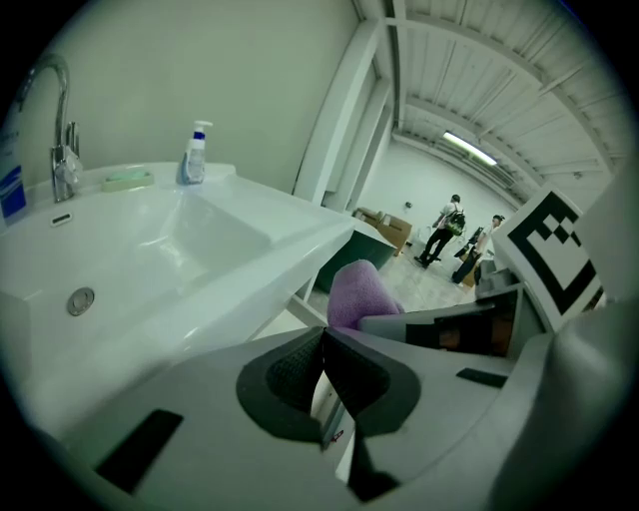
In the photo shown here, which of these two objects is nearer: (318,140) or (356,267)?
(356,267)

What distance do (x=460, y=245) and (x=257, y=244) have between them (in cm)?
459.5

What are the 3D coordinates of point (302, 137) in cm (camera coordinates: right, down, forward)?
(-14.4, -87.0, 95.6)

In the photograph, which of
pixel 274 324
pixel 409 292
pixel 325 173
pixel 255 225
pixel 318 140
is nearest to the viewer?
pixel 255 225

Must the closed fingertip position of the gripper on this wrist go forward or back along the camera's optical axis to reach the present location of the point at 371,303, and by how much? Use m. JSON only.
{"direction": "forward", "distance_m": 0.030}

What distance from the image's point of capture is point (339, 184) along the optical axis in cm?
201.2

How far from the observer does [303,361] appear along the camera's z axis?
74 millimetres

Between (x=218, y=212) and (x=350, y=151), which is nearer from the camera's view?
(x=218, y=212)

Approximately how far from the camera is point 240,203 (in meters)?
0.29

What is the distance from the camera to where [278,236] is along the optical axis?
8.36 inches

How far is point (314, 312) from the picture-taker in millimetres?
365

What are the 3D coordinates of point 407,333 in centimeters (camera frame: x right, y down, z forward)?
(5.9, 5.4, 8.7)

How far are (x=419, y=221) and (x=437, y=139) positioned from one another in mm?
2070

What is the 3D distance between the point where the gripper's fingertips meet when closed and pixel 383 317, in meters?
0.04

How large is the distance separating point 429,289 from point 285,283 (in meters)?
2.58

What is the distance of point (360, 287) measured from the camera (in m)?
0.15

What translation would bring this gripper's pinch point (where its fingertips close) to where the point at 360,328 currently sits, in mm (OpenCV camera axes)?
(27, 13, 13)

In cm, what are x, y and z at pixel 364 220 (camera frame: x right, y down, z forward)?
(82.8, -64.2, 276.6)

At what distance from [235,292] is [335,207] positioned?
86.73 inches

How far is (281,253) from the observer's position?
13.5 cm

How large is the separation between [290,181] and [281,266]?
47.31 inches

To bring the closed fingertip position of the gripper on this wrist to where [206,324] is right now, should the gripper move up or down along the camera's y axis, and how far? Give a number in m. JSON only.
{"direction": "up", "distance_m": 0.018}

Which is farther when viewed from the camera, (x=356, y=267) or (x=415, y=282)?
(x=415, y=282)

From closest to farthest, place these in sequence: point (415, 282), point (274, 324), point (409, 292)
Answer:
point (274, 324) < point (409, 292) < point (415, 282)

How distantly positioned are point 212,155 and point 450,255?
182.77 inches

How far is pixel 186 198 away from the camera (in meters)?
0.27

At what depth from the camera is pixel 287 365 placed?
6.2cm
